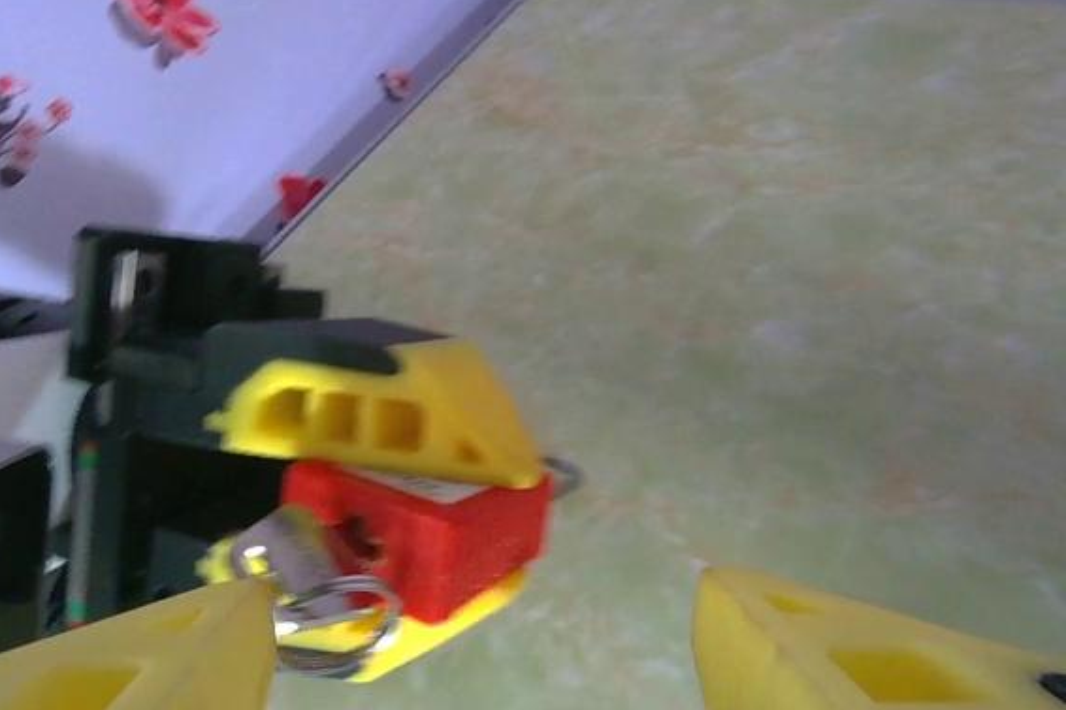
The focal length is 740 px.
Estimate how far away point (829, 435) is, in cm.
38.8
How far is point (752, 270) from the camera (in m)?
0.472
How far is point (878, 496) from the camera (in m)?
0.360
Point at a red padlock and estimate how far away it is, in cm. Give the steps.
Location: (439, 541)
Edge pixels: (410, 615), (417, 478)
Size in the image = √((417 − 410)² + (615 − 478)²) = 137 px
True size ≈ 2.5 cm
Distance from the camera = focal length × true size ÷ size in the image = 740 × 2.5 ÷ 137 = 13.5 cm
